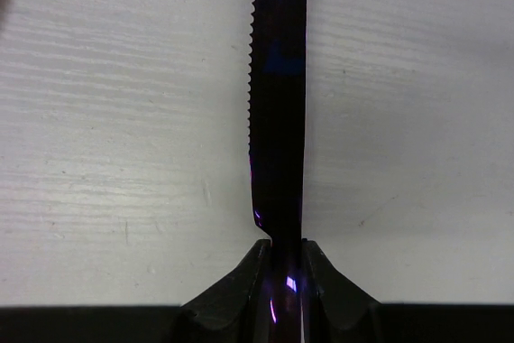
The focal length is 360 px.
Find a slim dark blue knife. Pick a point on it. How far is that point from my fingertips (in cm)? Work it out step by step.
Where the fingertips would meet: pixel (285, 247), depth ≈ 14.9 cm
Slim dark blue knife: pixel (279, 25), depth ≈ 11.6 cm
Ahead = object depth − fingertip depth = 11.6 − 14.9 = -3.3 cm
Right of the fingertips ≈ -0.2 cm
Down from the fingertips ≈ -7.7 cm
Distance = √(ahead² + right² + down²) = √((-3.3)² + (-0.2)² + (-7.7)²) = 8.4 cm
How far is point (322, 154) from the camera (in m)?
0.143
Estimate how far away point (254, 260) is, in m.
0.115
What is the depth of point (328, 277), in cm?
9.8
